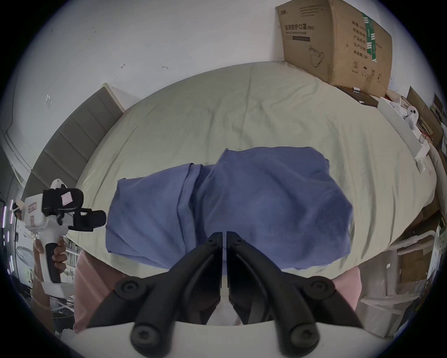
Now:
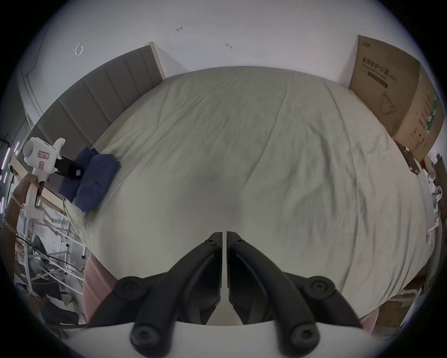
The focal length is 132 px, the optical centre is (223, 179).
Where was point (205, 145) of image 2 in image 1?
[135, 153]
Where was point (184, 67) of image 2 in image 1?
[137, 96]
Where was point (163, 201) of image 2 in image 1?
[112, 194]
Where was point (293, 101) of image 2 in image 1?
[205, 95]
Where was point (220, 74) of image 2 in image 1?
[161, 95]
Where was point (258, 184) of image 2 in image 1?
[155, 164]
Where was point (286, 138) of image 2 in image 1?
[183, 127]
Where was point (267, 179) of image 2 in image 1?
[161, 160]
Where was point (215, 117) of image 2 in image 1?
[144, 132]
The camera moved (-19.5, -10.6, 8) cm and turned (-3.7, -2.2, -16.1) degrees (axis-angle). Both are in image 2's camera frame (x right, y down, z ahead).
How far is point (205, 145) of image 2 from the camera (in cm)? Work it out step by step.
Same point in image 1: (135, 153)
Lens distortion: too large to triangulate
Depth ≈ 28.1 cm
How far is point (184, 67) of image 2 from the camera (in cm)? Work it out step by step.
Same point in image 1: (137, 96)
Lens distortion: too large to triangulate
Depth ≈ 77.8 cm
